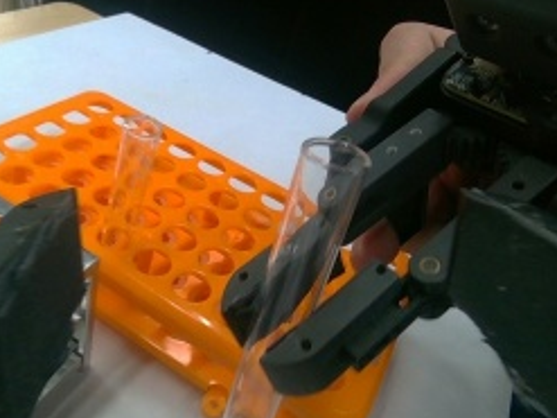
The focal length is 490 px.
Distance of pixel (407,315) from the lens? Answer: Somewhere near 12.6 cm.
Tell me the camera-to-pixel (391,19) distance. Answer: Close to 105.6 cm.
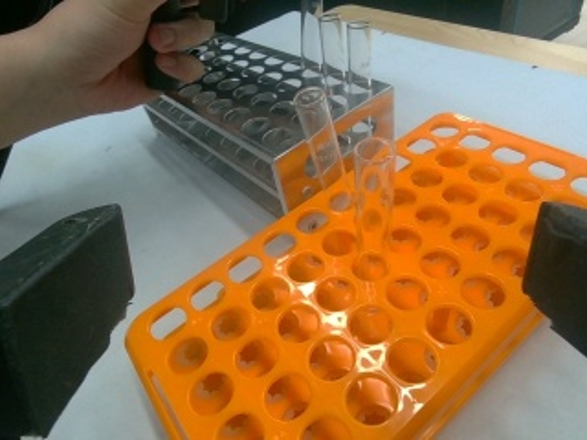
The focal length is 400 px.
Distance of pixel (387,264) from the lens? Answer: Somewhere near 18.9 cm.
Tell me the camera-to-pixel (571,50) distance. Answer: Close to 43.2 cm.
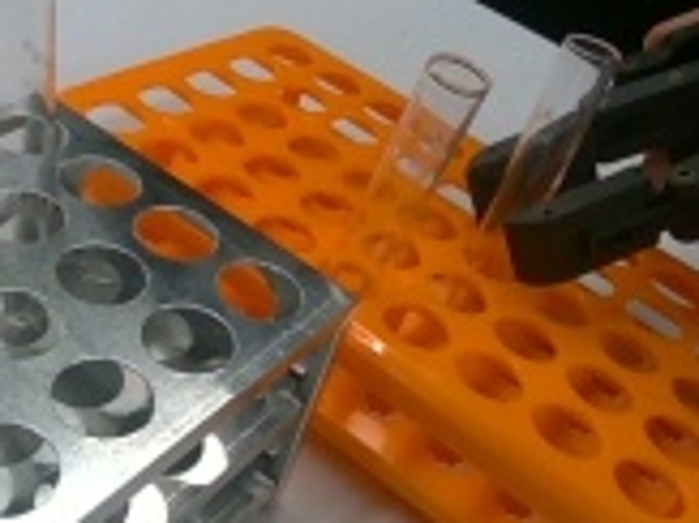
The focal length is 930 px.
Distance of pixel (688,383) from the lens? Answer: Somewhere near 26.1 cm.
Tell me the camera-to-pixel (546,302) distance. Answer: Close to 27.2 cm.
